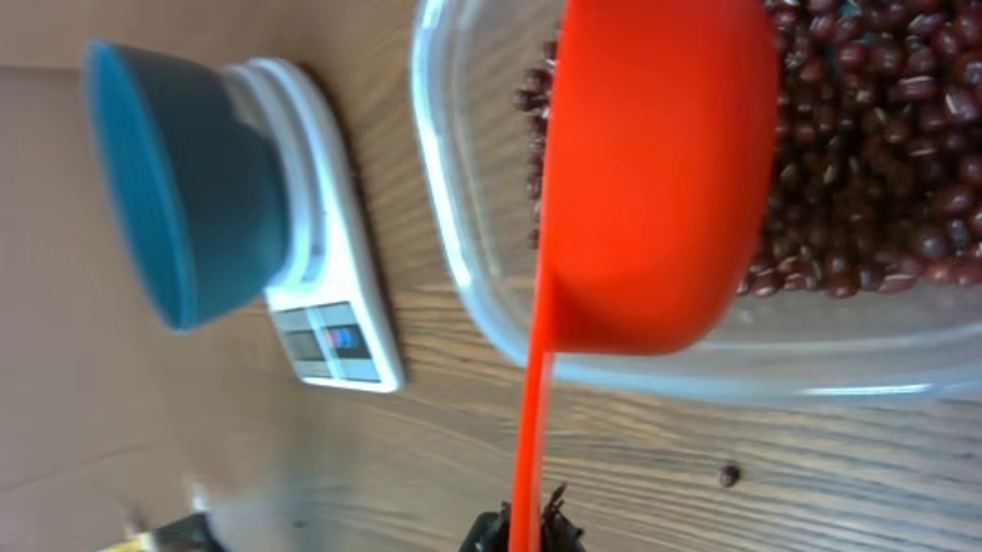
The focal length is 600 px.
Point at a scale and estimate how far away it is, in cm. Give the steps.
Position in the image: (325, 296)
Edge pixels: (263, 59), (347, 387)
Size in the image = sqrt((347 - 263)^2 + (387 - 59)^2) = 339 px
Real size ≈ 21.2 cm
Depth = focal length * real size / size in the image = 600 * 21.2 / 339 = 37.5 cm
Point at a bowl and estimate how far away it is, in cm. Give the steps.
Position in the image: (189, 164)
Edge pixels: (149, 52), (239, 307)
Size in the image = sqrt((239 - 149)^2 + (307 - 52)^2) = 270 px
Real size ≈ 13.9 cm
Depth = focal length * real size / size in the image = 600 * 13.9 / 270 = 30.9 cm
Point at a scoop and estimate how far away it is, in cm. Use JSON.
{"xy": [665, 76], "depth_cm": 8.7}
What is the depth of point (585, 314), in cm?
9.2
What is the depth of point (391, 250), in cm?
35.2
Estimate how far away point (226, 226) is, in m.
0.312
